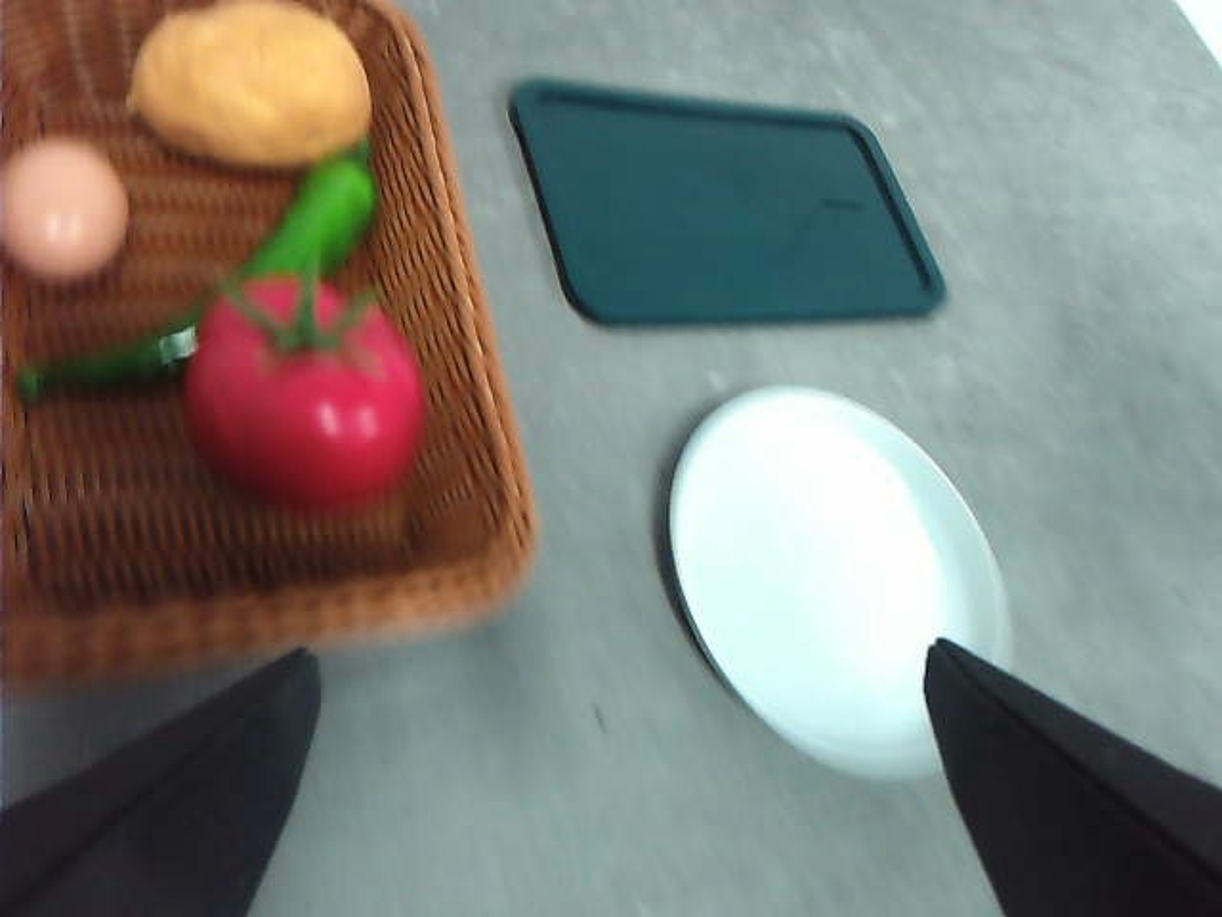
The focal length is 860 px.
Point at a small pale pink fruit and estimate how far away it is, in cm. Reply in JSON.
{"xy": [63, 209], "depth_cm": 30.9}
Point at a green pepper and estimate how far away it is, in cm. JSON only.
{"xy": [308, 230], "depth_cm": 35.1}
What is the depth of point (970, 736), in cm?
10.7
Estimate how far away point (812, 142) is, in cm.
57.7
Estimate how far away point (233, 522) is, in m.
0.324
